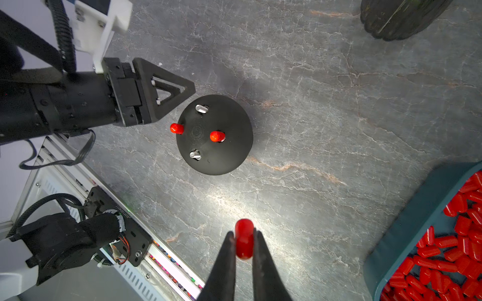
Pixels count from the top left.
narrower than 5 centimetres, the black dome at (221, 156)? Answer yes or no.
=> No
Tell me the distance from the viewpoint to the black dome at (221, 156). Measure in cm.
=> 23 centimetres
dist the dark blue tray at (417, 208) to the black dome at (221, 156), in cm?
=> 27 centimetres
